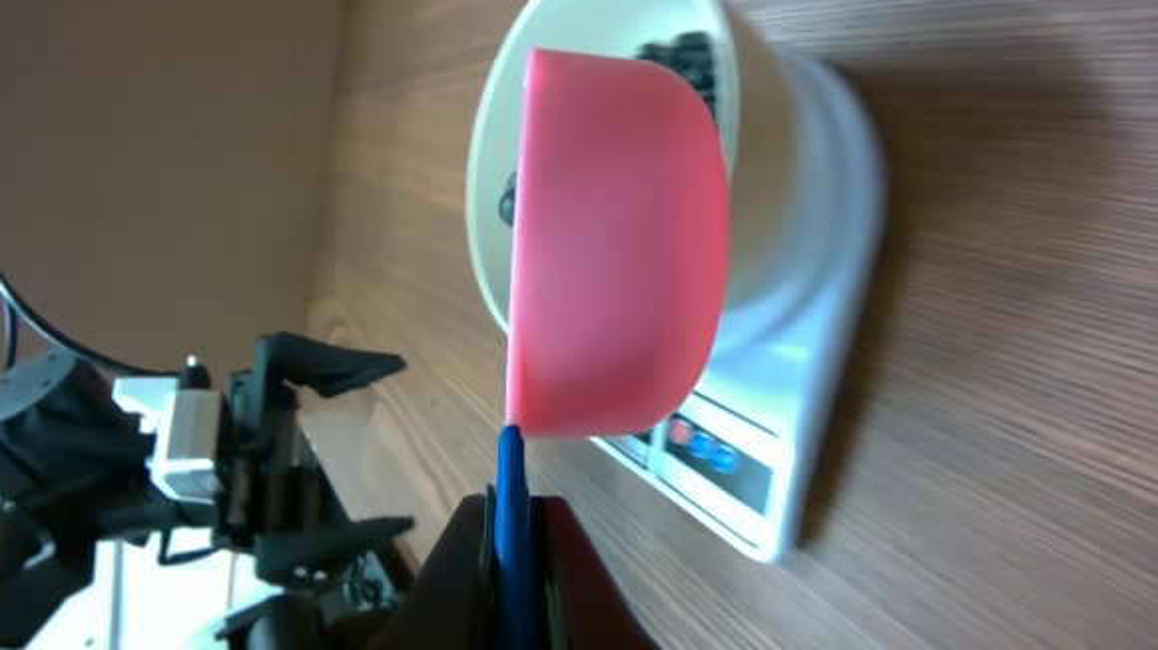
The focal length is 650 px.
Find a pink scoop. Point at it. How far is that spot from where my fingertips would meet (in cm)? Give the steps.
Where the fingertips would meet: at (518, 527), depth ~ 9.5 cm
Pink scoop: at (620, 230), depth ~ 10.8 cm
Ahead = object depth - fingertip depth = 10.8 - 9.5 = 1.3 cm
Right of the fingertips ~ 1.7 cm
Down from the fingertips ~ -4.5 cm
Total distance = sqrt(ahead**2 + right**2 + down**2) = sqrt(1.3**2 + 1.7**2 + (-4.5)**2) = 5.0 cm
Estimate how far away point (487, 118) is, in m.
0.331
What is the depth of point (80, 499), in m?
0.367
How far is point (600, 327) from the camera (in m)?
0.107
